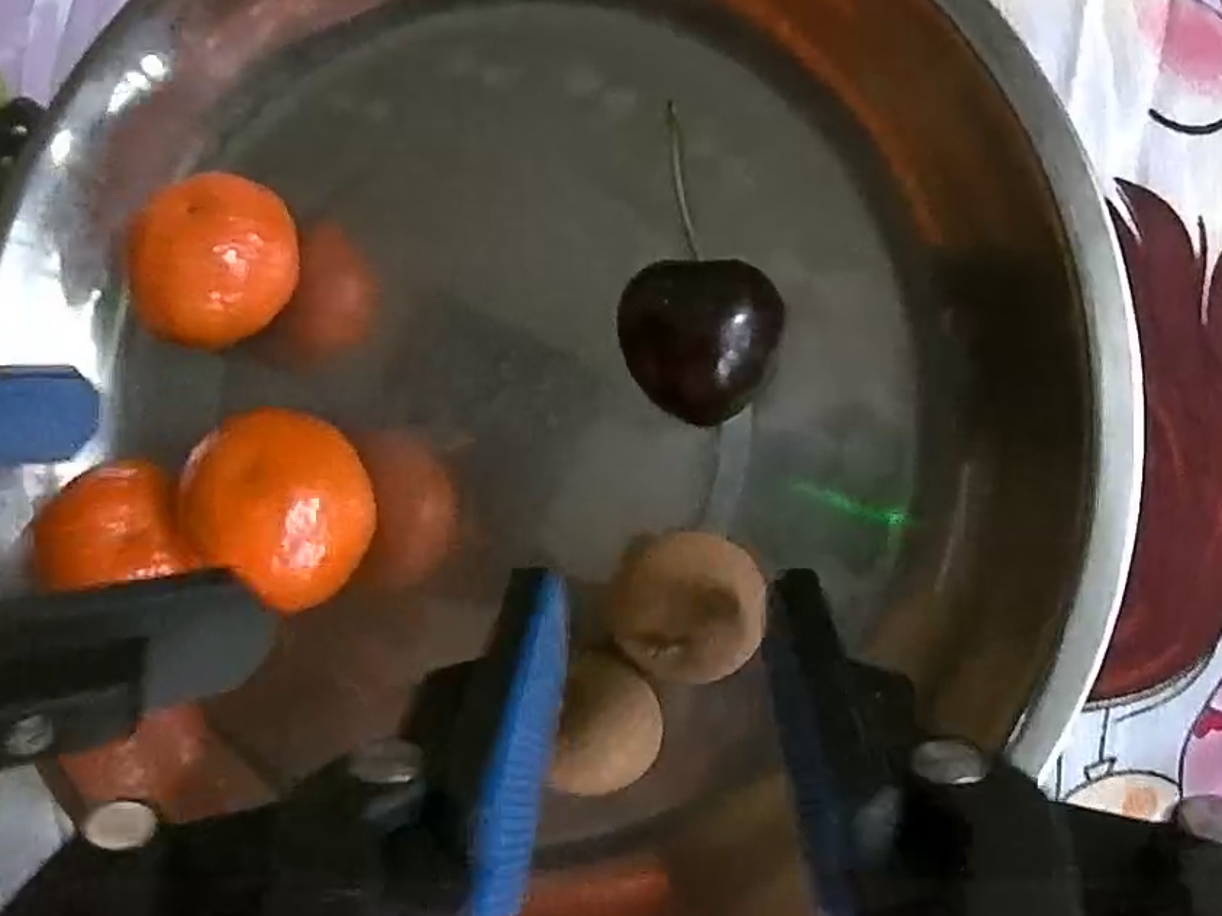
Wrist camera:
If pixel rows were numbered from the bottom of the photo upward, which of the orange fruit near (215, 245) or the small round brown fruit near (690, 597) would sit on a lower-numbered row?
The small round brown fruit
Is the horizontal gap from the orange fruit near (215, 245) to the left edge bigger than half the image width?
No
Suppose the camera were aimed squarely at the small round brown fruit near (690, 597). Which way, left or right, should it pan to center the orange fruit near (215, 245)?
Left
